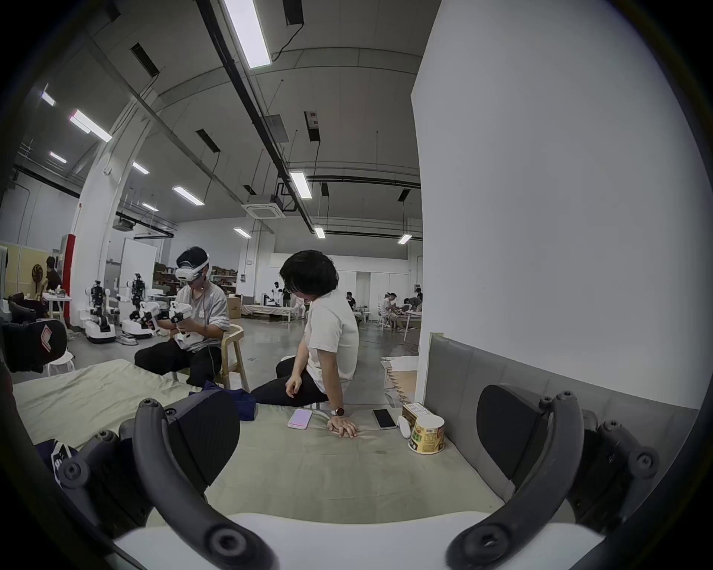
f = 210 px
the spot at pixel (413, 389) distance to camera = 2.09 m.
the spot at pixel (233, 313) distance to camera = 6.79 m.
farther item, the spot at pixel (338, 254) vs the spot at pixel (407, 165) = The spot at pixel (338, 254).
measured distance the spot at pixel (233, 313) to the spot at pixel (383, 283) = 6.28 m.
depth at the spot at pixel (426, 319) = 1.31 m.
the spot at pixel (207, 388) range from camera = 0.73 m.
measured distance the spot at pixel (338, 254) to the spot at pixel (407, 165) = 4.85 m.
